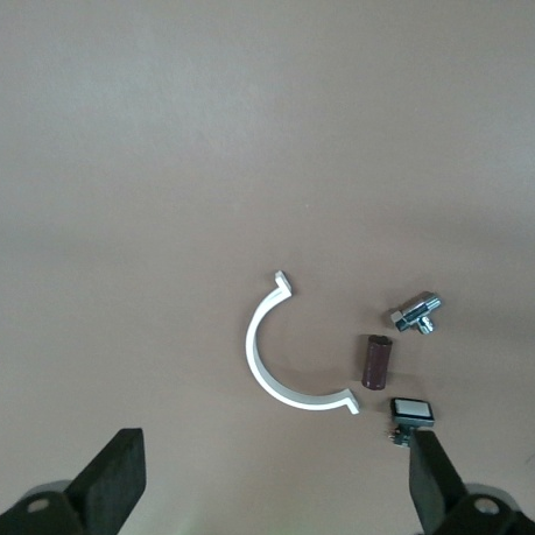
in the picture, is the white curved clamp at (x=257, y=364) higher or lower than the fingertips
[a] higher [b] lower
a
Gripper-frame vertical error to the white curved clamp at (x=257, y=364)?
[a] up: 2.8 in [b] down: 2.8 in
b
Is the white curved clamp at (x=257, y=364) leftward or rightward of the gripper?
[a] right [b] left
b
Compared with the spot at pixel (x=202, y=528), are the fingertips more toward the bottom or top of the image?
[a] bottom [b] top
b
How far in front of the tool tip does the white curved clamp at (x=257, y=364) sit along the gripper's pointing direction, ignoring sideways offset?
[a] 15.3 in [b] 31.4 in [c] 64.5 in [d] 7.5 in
a
